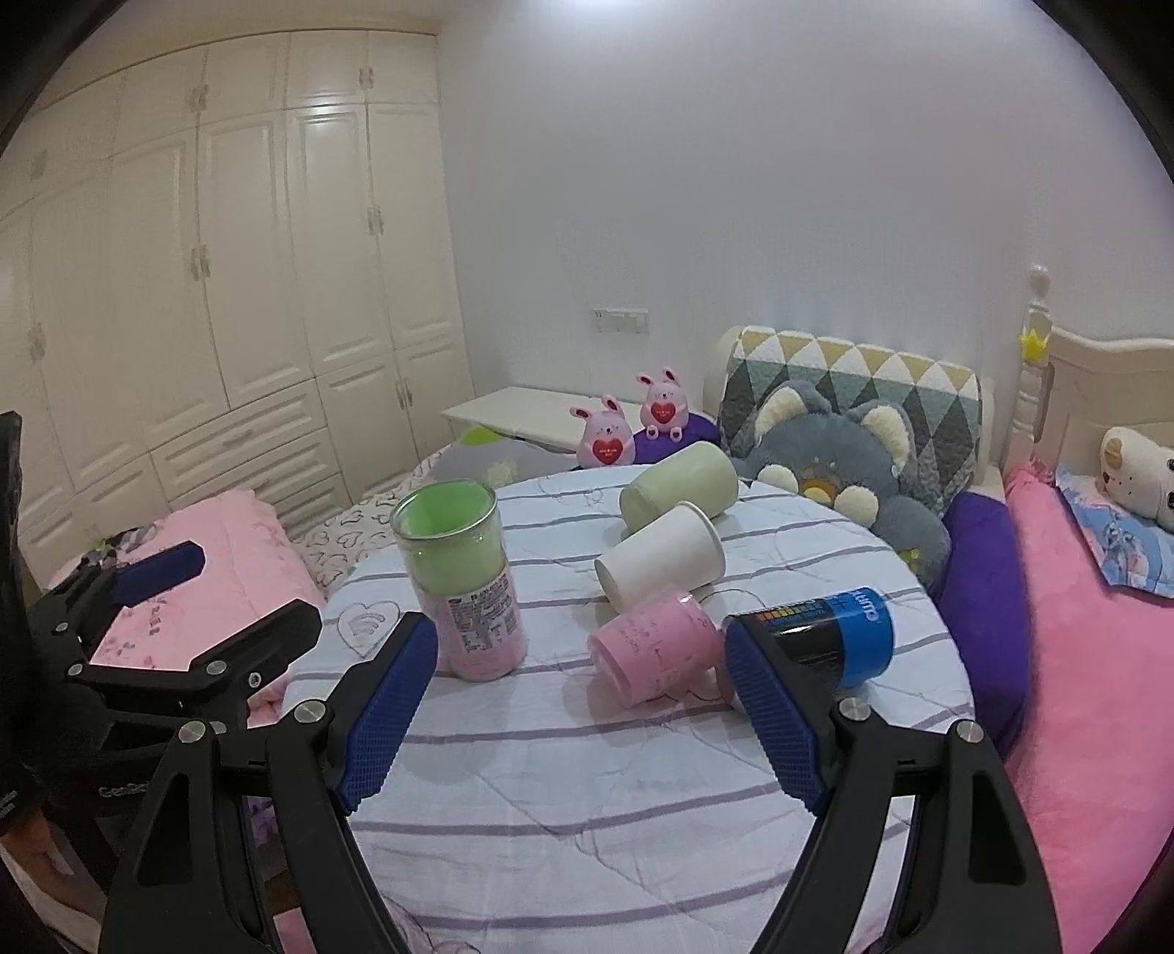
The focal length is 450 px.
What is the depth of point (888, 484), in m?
0.769
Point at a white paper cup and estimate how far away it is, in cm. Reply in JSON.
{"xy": [679, 551], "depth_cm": 34.2}
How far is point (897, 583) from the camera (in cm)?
34.1
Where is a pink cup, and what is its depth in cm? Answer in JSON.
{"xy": [654, 647], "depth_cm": 26.2}
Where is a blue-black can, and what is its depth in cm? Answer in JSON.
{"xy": [841, 637], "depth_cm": 23.6}
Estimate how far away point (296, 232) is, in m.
1.336
